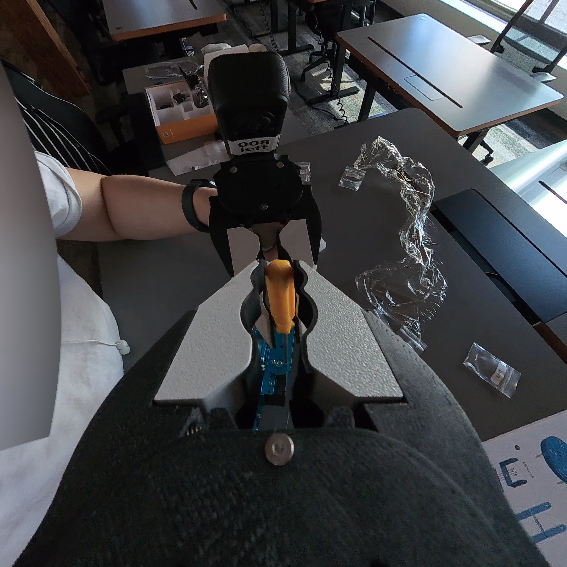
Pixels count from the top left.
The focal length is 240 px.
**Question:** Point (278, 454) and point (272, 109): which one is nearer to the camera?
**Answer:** point (278, 454)

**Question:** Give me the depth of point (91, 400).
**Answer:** 27.3 cm

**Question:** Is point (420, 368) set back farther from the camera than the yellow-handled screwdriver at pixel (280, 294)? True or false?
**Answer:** false

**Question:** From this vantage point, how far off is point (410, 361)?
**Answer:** 7.4 cm

